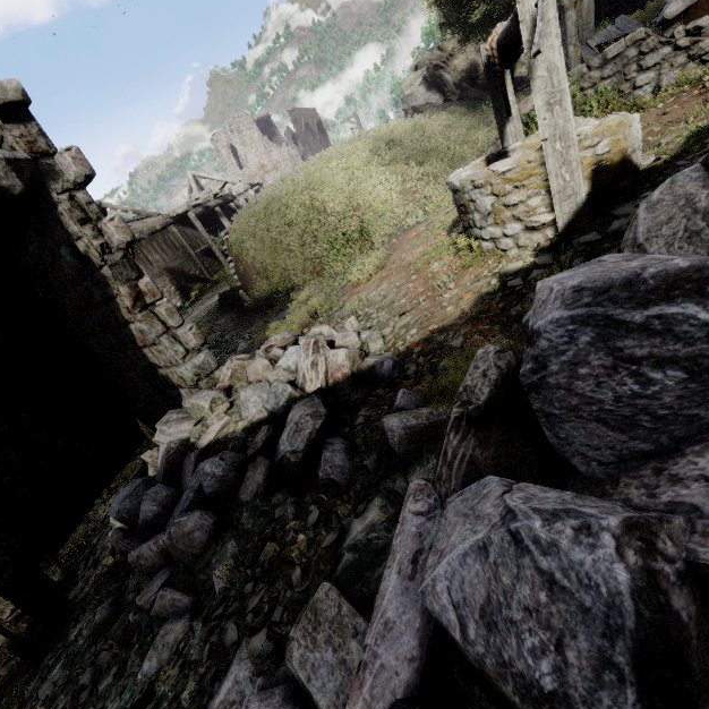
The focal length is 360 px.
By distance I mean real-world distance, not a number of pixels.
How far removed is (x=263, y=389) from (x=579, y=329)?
3517 mm

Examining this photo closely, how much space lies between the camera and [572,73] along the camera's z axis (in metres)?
5.44

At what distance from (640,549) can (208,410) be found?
4494 millimetres

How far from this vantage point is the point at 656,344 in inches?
45.8

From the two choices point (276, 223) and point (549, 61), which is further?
point (276, 223)

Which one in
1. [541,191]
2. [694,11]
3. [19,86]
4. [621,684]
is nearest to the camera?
[621,684]

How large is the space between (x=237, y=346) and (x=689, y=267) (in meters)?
11.3

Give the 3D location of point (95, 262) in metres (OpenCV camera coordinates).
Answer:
(-3.50, -1.25, 4.91)

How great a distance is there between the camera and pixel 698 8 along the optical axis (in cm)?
450

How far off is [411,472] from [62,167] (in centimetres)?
546

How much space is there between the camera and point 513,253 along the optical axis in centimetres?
406

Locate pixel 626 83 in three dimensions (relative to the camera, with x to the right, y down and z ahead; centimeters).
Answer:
(393, -392, 517)

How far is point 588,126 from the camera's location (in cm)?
340

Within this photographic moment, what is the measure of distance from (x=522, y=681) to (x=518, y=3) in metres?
4.30

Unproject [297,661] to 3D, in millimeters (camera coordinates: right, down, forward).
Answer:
(-281, 1503, 1788)

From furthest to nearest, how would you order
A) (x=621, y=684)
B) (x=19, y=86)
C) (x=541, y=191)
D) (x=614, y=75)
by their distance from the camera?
(x=614, y=75)
(x=19, y=86)
(x=541, y=191)
(x=621, y=684)

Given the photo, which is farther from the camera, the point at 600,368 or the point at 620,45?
the point at 620,45

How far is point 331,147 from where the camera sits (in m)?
14.0

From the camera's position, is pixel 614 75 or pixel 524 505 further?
pixel 614 75

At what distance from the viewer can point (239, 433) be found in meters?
4.08

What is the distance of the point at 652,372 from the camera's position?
114 cm

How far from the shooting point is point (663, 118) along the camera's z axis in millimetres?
4362

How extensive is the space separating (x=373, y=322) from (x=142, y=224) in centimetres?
2466
